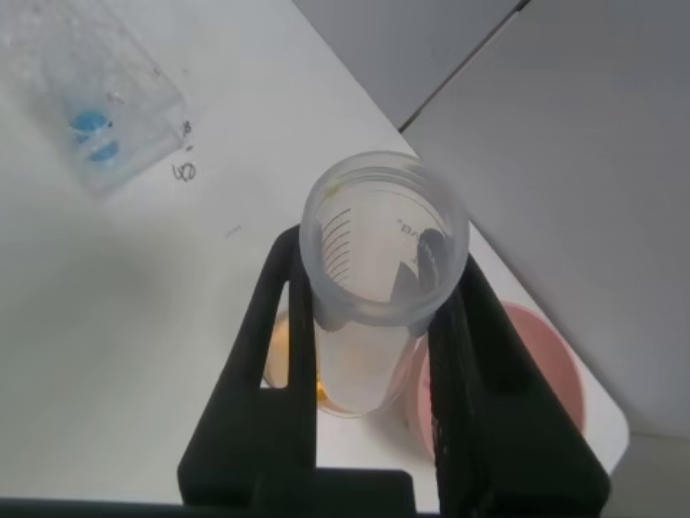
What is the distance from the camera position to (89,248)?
1.130 ft

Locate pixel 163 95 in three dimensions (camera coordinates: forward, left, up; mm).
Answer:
(390, 154, 138)

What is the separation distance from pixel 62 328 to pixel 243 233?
151 mm

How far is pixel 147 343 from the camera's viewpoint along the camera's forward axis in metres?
0.343

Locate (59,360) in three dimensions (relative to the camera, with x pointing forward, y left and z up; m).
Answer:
(0.321, 0.202, -0.072)

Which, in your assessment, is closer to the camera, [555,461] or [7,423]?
[555,461]

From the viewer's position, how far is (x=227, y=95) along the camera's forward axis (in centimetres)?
41.2

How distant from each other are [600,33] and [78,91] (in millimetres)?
372

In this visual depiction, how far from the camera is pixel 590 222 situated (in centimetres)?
36.8

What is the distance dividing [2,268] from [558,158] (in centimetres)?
41.3

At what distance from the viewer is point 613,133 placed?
1.021ft

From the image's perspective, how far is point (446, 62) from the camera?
372mm

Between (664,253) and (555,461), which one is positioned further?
(664,253)

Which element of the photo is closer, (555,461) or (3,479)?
(555,461)

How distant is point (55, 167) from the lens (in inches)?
13.77

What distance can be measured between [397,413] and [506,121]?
253mm

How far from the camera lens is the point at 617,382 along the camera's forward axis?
464mm

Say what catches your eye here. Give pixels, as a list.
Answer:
- emptied test tube [383, 288]
